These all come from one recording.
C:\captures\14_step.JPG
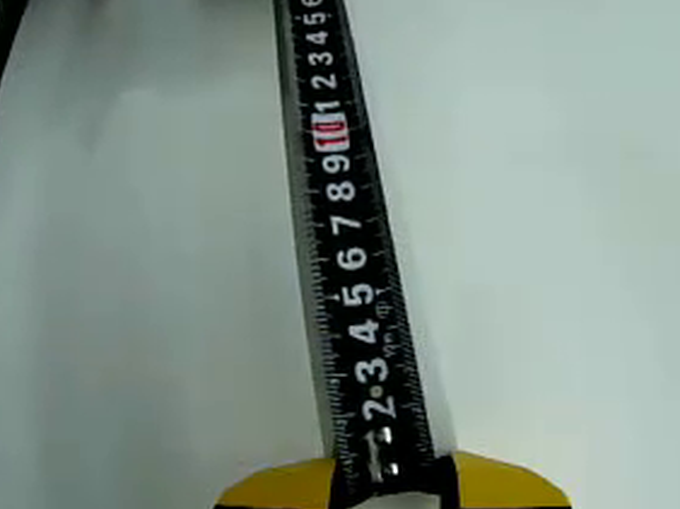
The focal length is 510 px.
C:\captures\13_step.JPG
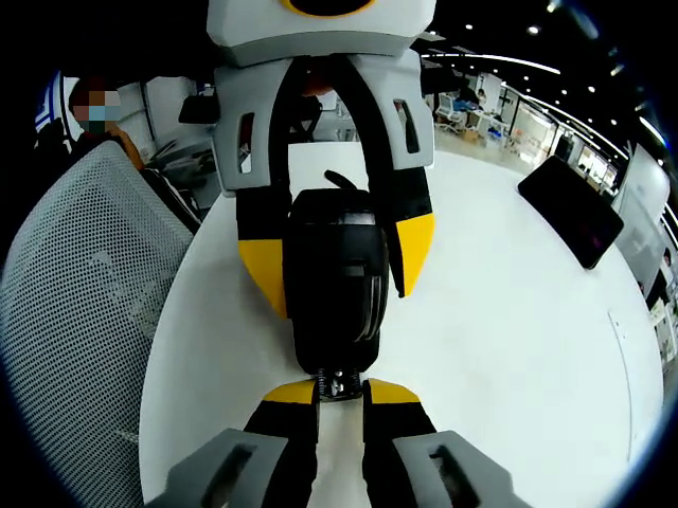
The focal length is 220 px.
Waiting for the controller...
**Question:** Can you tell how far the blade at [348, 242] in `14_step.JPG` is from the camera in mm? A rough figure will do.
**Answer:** I'd estimate 129mm.

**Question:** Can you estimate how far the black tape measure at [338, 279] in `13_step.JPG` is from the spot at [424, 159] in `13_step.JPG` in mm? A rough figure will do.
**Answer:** approx 67mm

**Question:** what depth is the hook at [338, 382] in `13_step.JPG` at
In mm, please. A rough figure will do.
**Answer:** Around 114mm.

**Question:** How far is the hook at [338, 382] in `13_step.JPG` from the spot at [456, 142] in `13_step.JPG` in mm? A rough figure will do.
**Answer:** Approximately 3610mm.

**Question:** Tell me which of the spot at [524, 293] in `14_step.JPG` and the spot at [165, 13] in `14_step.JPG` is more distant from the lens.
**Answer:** The spot at [165, 13] in `14_step.JPG` is the farther one.

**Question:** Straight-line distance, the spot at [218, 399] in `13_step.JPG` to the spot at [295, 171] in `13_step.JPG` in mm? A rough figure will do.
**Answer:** roughly 342mm

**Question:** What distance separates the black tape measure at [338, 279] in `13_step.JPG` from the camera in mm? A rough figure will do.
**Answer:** Looks like 85mm.

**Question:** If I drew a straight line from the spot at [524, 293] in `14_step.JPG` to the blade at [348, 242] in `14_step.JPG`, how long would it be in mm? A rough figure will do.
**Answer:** Just about 53mm.

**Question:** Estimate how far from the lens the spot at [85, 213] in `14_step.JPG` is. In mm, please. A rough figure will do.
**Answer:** Its depth is about 162mm.

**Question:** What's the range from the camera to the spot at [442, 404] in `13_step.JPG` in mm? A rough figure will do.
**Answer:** 114mm.

